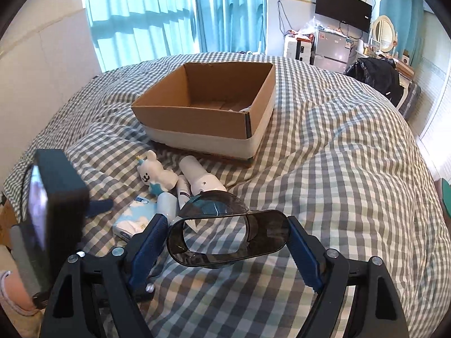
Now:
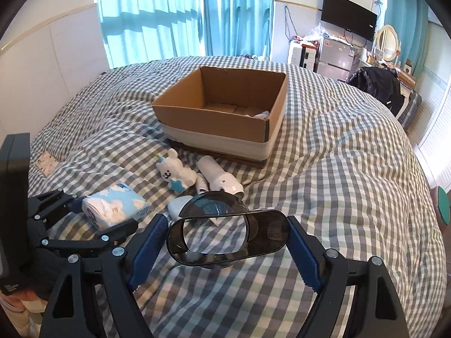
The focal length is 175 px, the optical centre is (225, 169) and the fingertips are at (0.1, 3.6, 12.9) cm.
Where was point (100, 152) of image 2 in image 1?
[82, 157]
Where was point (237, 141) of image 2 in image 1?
[219, 139]
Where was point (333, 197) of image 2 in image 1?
[327, 199]
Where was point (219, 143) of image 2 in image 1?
[201, 142]
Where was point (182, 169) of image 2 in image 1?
[162, 172]
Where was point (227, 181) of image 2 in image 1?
[208, 183]
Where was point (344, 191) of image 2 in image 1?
[340, 190]
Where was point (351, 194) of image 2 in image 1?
[348, 194]
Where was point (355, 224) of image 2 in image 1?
[353, 231]
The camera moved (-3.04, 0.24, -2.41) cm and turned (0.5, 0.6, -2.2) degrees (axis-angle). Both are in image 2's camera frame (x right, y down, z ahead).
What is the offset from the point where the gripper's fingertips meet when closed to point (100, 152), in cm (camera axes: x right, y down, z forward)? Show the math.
Same point in image 1: (82, 157)
Lens distortion: too large to triangulate
Estimated depth ≈ 25.1 cm
Right of the camera ≈ -22.2 cm
Down from the camera ≈ -3.2 cm
Offset = (right, down, depth) - fingertips = (-22.2, -3.2, 25.1) - (0.1, 3.6, 12.9) = (-22.3, -6.8, 12.2) cm
If I closed now, would that point be between the fingertips? no
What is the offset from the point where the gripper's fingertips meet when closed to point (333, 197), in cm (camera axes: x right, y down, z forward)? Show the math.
Same point in image 1: (327, 199)
Lens distortion: too large to triangulate
Estimated depth ≈ 19.1 cm
Right of the camera ≈ 13.9 cm
Down from the camera ≈ 3.6 cm
Offset = (right, down, depth) - fingertips = (13.9, 3.6, 19.1) - (0.1, 3.6, 12.9) = (13.8, 0.0, 6.2) cm
If I closed now, would that point be between the fingertips? no
